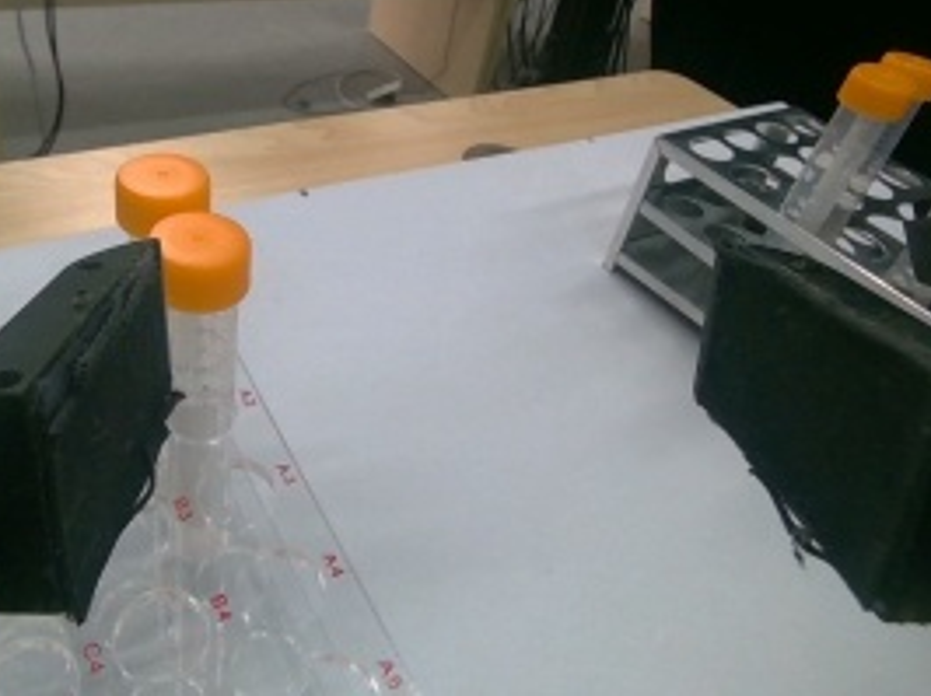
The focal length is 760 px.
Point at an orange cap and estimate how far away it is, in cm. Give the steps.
Position in the image: (204, 239)
Endpoints: (201, 215), (201, 313)
Apparent span = 313 - 215 = 98 px
Actual span: about 2.1 cm
Distance from the camera = focal length * actual span / apparent span = 760 * 2.1 / 98 = 16.3 cm
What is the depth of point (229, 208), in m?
0.370
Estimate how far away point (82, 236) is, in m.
0.341
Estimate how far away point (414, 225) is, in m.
0.380
